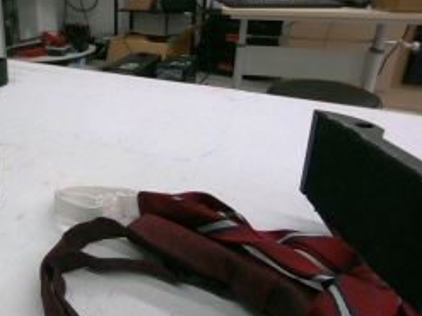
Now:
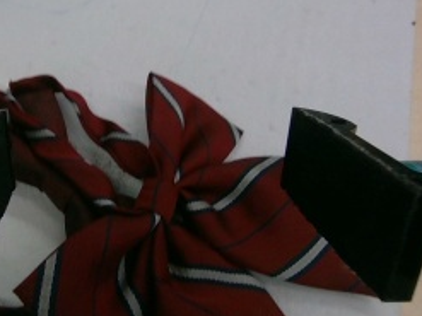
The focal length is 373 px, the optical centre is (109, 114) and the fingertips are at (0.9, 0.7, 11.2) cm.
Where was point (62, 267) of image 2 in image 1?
out of view
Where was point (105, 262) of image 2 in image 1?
out of view
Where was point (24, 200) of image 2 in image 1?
[193, 304]
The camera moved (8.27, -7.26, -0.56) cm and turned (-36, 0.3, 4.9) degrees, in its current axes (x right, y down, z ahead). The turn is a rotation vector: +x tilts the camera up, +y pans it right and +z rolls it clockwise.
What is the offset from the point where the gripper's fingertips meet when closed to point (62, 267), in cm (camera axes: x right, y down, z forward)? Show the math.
In image 1: out of view, so can't triangulate
Depth by eye ≈ 13.6 cm
Right of the camera = (x - centre x) · depth / focal length = (62 - 109) · 13.6 / 373 = -1.7 cm
Down from the camera = (y - centre y) · depth / focal length = (267 - 114) · 13.6 / 373 = 5.6 cm
Offset = (right, down, depth) - fingertips = (-1.7, 5.6, 13.6) - (0.9, 0.7, 11.2) = (-2.6, 4.9, 2.4) cm
Between the fingers? no
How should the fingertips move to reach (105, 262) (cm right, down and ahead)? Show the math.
In image 1: out of view, so can't triangulate
Depth by eye ≈ 14.5 cm
Right of the camera = (x - centre x) · depth / focal length = (105 - 109) · 14.5 / 373 = -0.2 cm
Down from the camera = (y - centre y) · depth / focal length = (262 - 114) · 14.5 / 373 = 5.8 cm
Offset = (right, down, depth) - fingertips = (-0.2, 5.8, 14.5) - (0.9, 0.7, 11.2) = (-1.1, 5.1, 3.3) cm
Between the fingers? no
